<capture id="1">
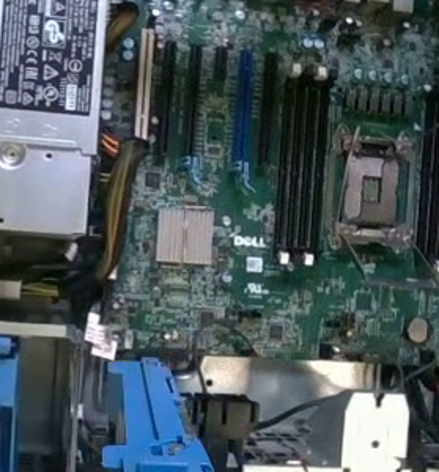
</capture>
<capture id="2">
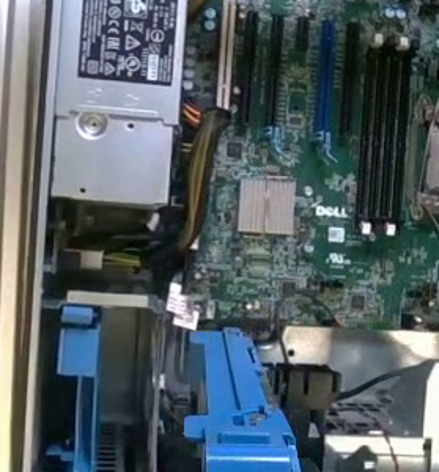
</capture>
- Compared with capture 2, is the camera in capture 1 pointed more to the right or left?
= right
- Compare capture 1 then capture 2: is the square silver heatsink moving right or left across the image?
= right
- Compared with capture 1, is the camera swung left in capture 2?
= yes
